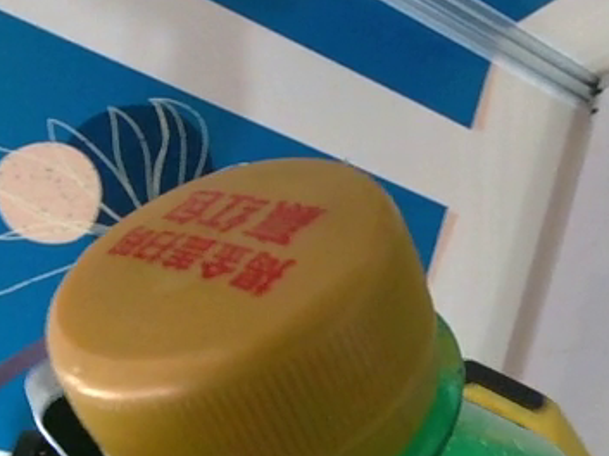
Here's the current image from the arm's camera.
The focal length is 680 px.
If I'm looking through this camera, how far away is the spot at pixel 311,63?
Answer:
32.2 inches
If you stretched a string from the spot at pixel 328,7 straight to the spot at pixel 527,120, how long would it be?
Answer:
12.0 inches
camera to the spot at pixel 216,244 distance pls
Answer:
2.8 inches
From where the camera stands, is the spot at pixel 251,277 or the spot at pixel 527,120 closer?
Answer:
the spot at pixel 251,277
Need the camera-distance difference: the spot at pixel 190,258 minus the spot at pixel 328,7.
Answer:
-30.0 inches
